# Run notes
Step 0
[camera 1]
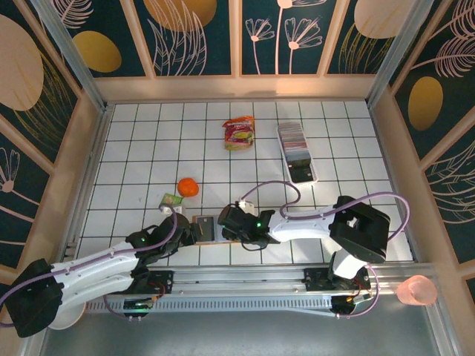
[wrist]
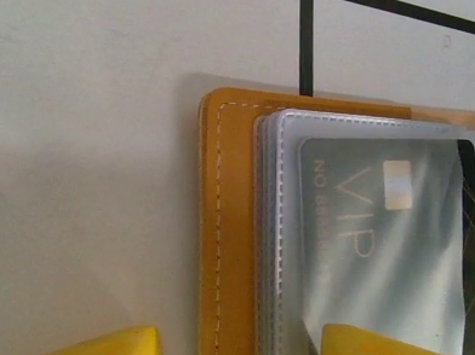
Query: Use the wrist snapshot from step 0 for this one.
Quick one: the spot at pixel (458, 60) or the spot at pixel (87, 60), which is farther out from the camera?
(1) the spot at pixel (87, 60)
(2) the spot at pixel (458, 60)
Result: (2)
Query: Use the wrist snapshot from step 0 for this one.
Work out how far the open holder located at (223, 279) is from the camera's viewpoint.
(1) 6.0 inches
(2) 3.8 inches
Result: (2)
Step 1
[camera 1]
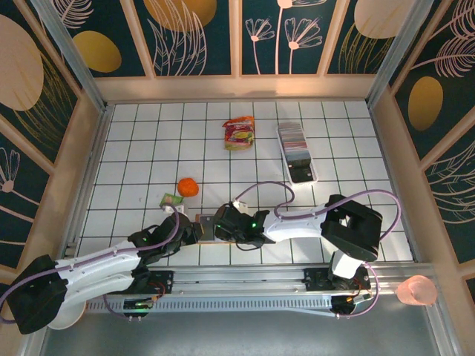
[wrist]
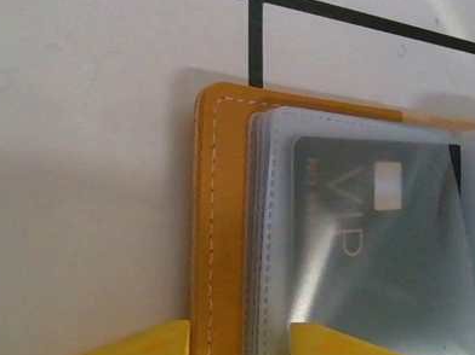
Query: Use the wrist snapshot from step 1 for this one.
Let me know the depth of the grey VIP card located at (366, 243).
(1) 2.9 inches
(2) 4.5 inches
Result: (2)
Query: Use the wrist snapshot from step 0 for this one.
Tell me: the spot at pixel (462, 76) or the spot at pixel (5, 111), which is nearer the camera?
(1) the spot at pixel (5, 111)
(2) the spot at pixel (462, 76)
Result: (1)
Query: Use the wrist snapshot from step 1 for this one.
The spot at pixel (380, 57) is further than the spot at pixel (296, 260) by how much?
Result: 1.0 inches.
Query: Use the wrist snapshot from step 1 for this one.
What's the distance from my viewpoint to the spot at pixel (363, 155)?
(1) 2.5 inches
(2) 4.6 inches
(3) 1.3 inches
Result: (2)
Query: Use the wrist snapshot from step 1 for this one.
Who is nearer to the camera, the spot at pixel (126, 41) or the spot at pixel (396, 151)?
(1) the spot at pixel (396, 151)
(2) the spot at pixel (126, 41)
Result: (2)
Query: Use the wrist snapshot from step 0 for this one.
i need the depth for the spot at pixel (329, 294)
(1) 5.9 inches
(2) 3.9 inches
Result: (2)
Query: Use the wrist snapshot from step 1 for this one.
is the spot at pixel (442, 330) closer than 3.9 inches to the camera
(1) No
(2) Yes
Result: (1)
